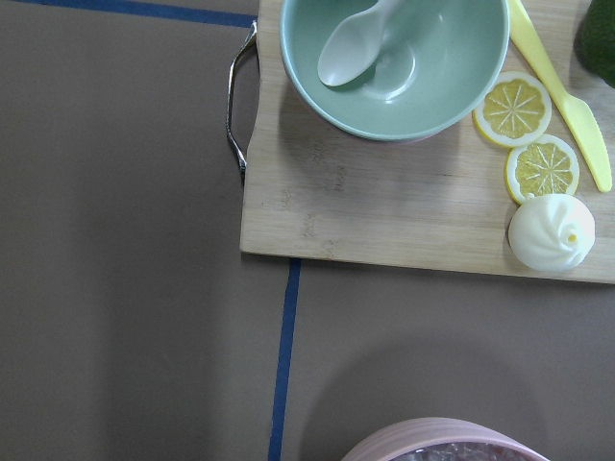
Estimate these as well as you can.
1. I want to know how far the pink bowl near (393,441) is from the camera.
The camera sees the pink bowl near (393,441) at a depth of 284 millimetres.
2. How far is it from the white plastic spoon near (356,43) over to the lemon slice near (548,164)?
The vector from the white plastic spoon near (356,43) to the lemon slice near (548,164) has a length of 176 millimetres.
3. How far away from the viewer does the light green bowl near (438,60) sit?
In this image, the depth of the light green bowl near (438,60) is roughly 305 millimetres.
